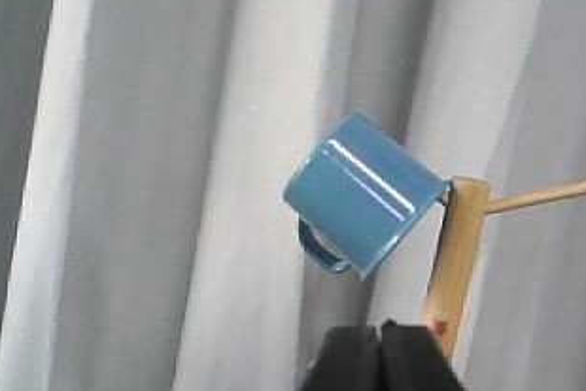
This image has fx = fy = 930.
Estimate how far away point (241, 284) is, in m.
0.68
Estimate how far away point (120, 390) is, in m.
0.72
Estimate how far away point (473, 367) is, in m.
0.67
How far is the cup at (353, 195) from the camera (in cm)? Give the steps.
Actual size ≈ 6.8 cm
Opposite edges: (308, 155), (401, 238)
Apparent size = sqrt((401 - 308)^2 + (238 - 155)^2) = 125 px
Distance from the camera = focal length * actual size / apparent size = 930 * 6.8 / 125 = 50.6 cm
